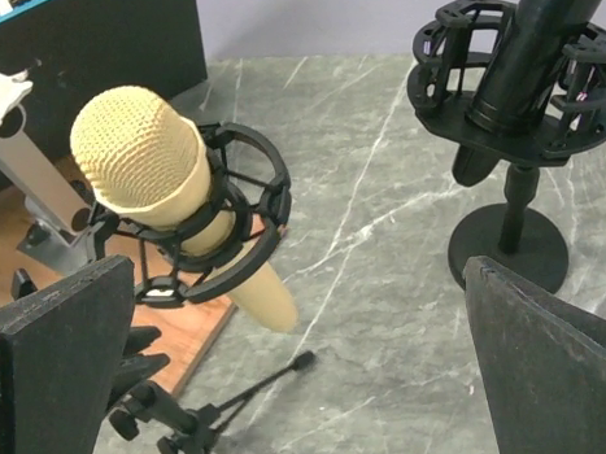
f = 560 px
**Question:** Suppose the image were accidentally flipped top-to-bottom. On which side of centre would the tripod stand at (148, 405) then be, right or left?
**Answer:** left

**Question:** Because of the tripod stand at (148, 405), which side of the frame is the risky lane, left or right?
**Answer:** left

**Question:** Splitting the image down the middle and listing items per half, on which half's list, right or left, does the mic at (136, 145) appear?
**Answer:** left

